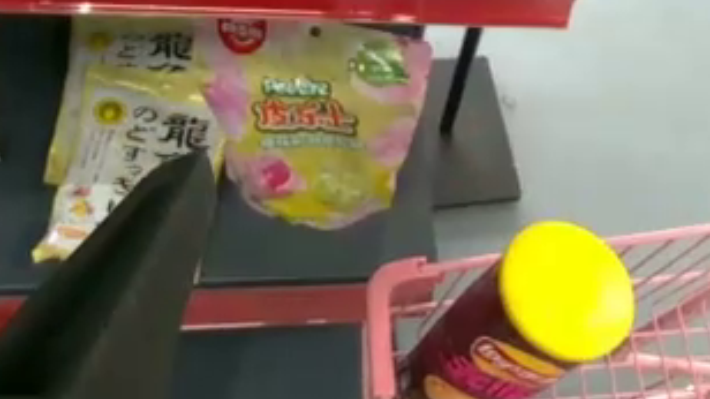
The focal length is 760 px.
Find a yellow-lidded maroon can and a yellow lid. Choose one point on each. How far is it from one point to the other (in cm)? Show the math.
Yellow-lidded maroon can: at (540, 319), depth ≈ 32.5 cm
Yellow lid: at (565, 275), depth ≈ 33.3 cm
Gap in the image plane ≈ 2.2 cm
Depth gap = 33.3 − 32.5 = 0.8 cm
Distance = √(gap in the image plane² + depth gap²) = √(2.2² + 0.8²) = 2.3 cm
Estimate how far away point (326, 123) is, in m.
0.566
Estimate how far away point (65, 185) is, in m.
0.620
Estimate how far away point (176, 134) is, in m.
0.656
